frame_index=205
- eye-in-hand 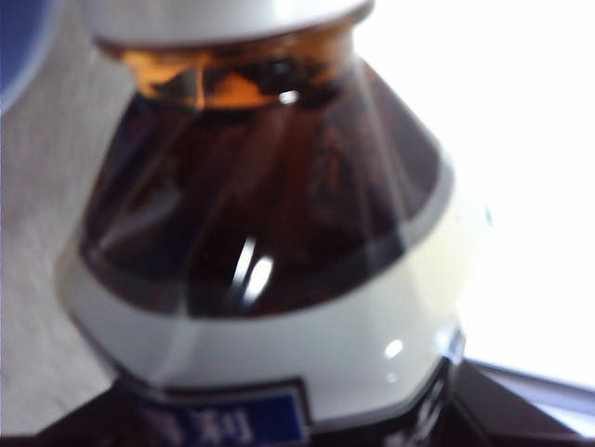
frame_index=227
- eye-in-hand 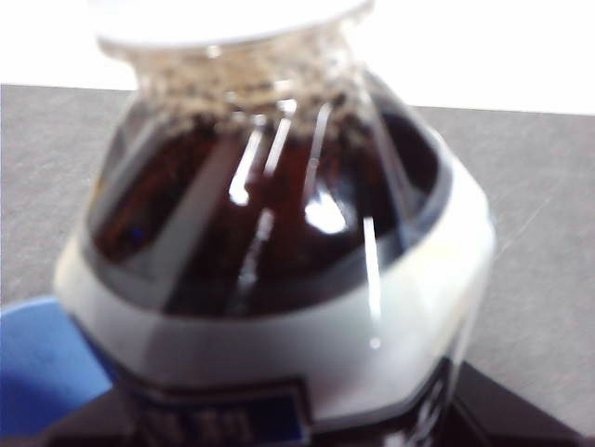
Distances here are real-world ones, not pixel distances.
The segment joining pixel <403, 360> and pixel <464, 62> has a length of 541mm.
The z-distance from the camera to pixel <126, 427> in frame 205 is 69mm.
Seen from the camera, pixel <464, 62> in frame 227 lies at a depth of 547mm.
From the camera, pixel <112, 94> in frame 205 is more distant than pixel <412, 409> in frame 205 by 164mm.
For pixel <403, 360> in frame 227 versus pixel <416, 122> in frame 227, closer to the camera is pixel <403, 360> in frame 227.
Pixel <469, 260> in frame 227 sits 386mm from the camera.
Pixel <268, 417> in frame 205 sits 143mm from the camera.
